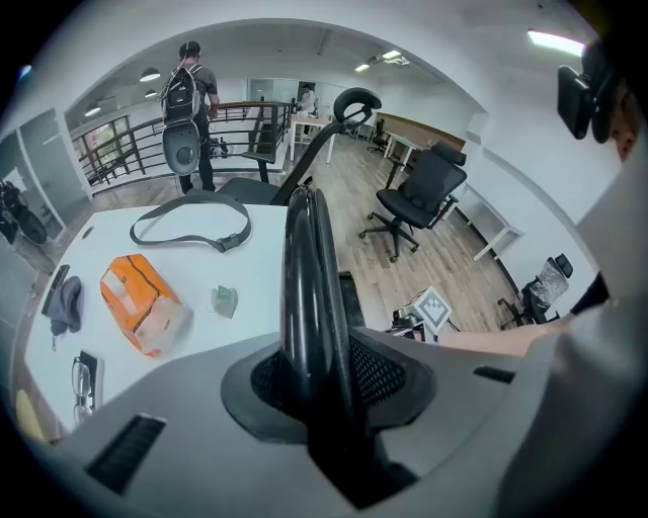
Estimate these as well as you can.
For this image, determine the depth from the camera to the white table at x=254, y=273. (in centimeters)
About 24.1 cm

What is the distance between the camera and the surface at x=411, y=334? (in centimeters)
About 22.6 cm

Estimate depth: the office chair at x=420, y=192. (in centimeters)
About 132.1 cm

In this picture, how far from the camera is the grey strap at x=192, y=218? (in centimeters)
About 28.4 cm

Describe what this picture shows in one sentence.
A wide-angle view of a bright office shows a white table with an orange pack, a belt-like strap, glasses and other small items on it, with black office chairs on a wood-look floor and a person wearing a backpack near a railing.

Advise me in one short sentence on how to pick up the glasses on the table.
Grip them gently by the frame and avoid touching or pressing on the lenses.

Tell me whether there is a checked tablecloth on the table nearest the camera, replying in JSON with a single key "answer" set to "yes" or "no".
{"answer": "no"}

